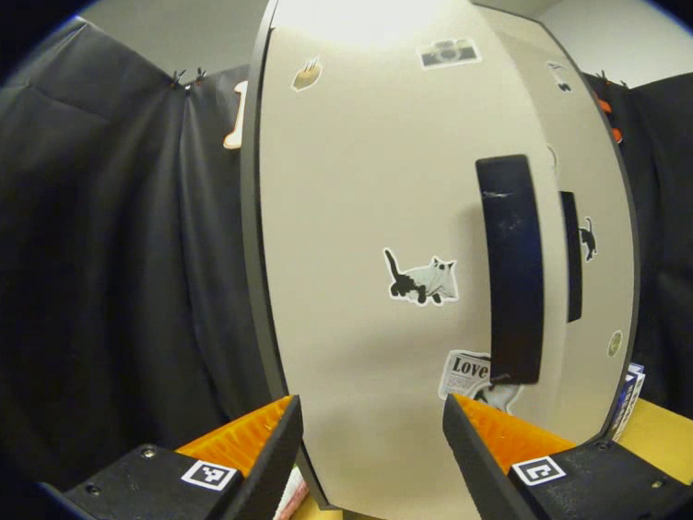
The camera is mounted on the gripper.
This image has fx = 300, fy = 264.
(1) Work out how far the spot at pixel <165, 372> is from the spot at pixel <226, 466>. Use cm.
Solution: I'd say 70.2 centimeters.
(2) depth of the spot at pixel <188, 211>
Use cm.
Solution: Around 76.3 centimeters.
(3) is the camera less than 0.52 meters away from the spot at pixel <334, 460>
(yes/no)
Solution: Yes
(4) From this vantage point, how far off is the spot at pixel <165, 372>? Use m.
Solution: Roughly 0.584 meters.
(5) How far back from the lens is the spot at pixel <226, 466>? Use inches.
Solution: I'd say 2.7 inches.
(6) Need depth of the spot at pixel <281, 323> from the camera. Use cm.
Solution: Somewhere near 24.7 centimeters.
